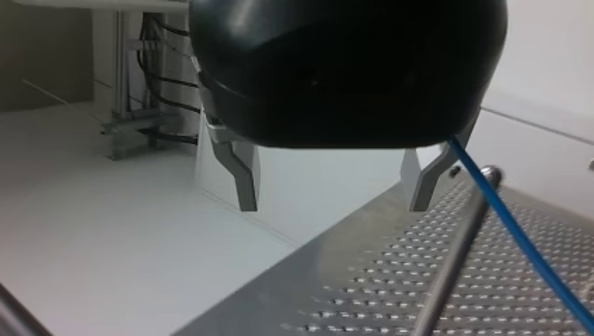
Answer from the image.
### Under 0.88 metres from the camera, the spot at pixel 195,118? (Y/N)
N.

### Find the difference in distance from the camera, the spot at pixel 52,20 versus the spot at pixel 121,254. (in metres) Digits only.
0.82

### How far does the spot at pixel 114,65 lie from the point of view of this shot (metres)? Digits only.
1.81

### The spot at pixel 35,247: how much farther than the spot at pixel 534,182 (metres)? Digits only.
0.25

